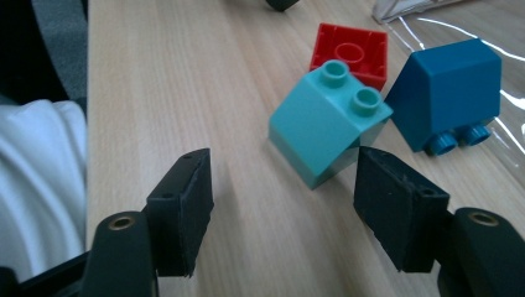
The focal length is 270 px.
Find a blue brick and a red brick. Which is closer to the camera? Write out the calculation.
Blue brick: at (443, 89), depth ≈ 10.0 cm
Red brick: at (351, 52), depth ≈ 12.2 cm
Compare the depths: 10.0 < 12.2
Closer to the camera: blue brick
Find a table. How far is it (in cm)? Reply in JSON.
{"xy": [161, 79], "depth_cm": 14.1}
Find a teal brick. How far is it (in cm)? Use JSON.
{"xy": [328, 124], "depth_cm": 9.6}
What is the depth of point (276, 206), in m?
0.106
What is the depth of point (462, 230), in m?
0.056
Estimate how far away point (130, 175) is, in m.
0.114
